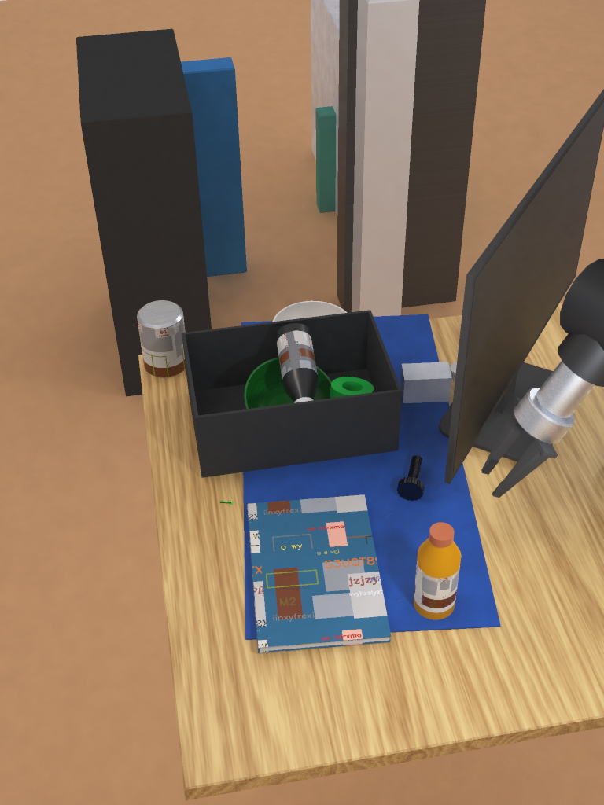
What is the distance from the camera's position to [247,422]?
5.003 ft

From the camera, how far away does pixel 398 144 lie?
2765 millimetres

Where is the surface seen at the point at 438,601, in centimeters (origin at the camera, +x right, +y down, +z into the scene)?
(17.4, 25.4, 135.7)

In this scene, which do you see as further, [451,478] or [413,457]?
[413,457]

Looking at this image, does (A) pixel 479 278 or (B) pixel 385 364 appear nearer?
(A) pixel 479 278

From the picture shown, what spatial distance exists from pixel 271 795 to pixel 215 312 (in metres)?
1.671

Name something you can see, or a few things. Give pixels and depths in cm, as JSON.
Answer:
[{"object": "bolt", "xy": [412, 482], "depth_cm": 151.5}, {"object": "can", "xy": [162, 338], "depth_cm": 169.9}]

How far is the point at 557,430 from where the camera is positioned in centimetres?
116.4

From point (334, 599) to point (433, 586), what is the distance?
13.7 cm

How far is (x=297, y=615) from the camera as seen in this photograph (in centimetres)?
137.6

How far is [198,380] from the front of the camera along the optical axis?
5.613ft

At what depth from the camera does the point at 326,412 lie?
154.0 cm

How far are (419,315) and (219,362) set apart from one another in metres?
0.391

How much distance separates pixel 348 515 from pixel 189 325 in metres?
1.581

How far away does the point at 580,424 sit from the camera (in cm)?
166.1

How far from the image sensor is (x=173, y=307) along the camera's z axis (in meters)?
1.719

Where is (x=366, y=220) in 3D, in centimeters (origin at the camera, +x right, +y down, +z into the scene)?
(17.5, -49.6, 290.1)

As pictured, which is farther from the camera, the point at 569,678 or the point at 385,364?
the point at 385,364
